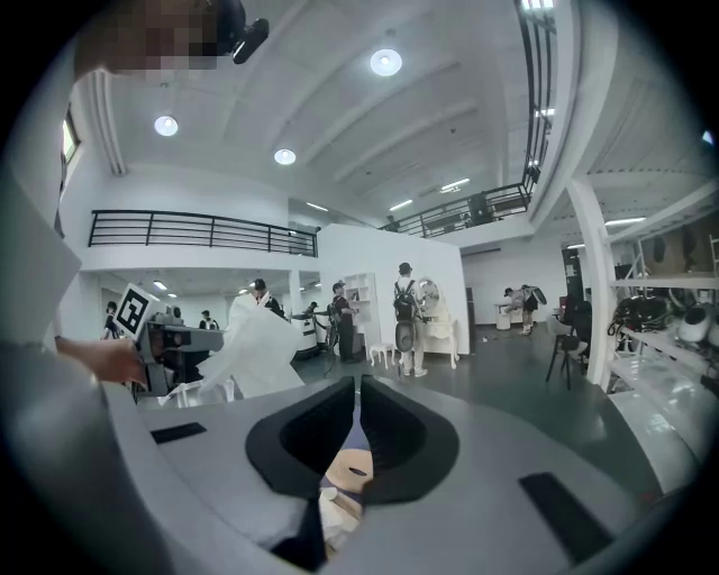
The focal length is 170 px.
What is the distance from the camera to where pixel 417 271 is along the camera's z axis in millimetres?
3262

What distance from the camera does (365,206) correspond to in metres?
7.149

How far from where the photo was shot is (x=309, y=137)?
391.5 cm

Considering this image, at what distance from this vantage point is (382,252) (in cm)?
369.1

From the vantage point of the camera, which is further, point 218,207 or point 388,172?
point 388,172

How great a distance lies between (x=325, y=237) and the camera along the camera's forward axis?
4837 mm

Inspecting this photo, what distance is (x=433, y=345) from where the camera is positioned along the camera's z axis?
10.064 feet

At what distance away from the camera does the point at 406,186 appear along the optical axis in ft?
21.138

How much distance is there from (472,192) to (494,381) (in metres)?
7.297

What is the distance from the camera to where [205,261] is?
2.976 m

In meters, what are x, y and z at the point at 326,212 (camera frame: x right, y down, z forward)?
(-1.422, -3.384, 6.850)

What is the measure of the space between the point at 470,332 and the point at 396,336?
8.288 feet

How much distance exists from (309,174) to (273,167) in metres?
1.333

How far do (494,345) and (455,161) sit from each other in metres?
6.194

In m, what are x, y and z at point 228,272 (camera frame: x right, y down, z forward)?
(-3.372, -0.487, 3.727)

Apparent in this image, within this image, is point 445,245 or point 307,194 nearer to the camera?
point 445,245

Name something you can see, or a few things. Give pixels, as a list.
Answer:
- box (351, 473)

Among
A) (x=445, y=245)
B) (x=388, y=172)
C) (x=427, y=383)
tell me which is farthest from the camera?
(x=388, y=172)
